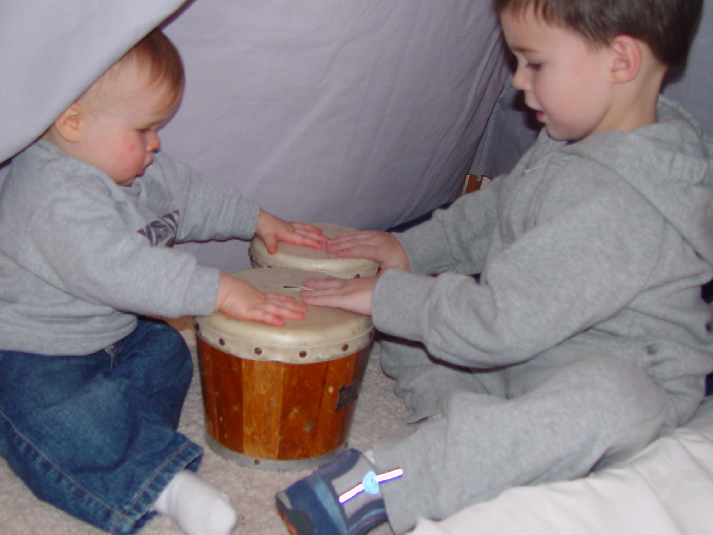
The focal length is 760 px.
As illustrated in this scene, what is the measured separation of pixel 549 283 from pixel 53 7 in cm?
59

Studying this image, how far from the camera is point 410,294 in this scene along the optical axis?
918 mm

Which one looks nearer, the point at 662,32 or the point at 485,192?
the point at 662,32

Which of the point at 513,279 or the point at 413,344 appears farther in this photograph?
the point at 413,344

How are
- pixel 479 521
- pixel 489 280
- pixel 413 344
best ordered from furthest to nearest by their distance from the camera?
pixel 413 344 → pixel 489 280 → pixel 479 521

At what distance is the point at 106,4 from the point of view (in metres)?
0.72

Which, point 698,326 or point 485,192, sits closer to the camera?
point 698,326

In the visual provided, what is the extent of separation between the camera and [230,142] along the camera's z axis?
114cm

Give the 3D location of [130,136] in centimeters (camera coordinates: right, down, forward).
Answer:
(-27, -16, 89)

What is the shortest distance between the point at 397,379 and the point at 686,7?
0.62 meters

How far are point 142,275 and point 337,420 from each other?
30 centimetres

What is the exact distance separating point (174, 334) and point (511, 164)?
0.87m

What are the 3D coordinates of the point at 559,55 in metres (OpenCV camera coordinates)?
(0.24, -0.26, 0.93)

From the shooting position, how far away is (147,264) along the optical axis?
85cm

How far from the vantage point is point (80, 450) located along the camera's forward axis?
33.6 inches

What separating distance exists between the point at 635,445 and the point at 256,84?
672 millimetres

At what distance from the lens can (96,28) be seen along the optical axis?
726mm

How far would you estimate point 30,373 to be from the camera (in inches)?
34.9

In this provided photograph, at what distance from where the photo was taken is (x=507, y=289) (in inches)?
33.9

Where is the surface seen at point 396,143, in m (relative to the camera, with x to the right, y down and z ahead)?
(0.07, -0.22, 1.34)

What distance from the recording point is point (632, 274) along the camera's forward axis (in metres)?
0.86

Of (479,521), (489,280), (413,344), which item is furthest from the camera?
(413,344)

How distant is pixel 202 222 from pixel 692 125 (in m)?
0.68
